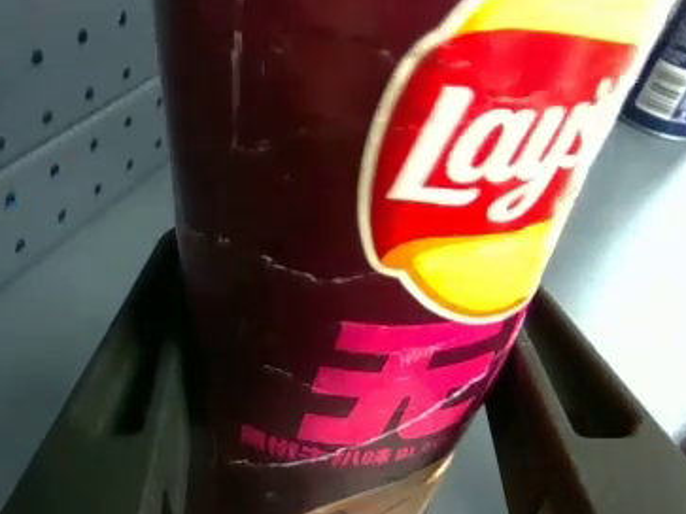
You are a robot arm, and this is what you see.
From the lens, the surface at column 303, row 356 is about 7.6 centimetres away.
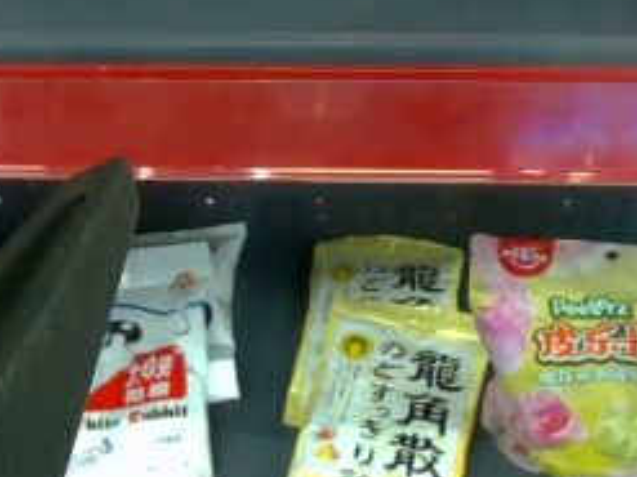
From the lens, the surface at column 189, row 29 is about 29.9 centimetres away.
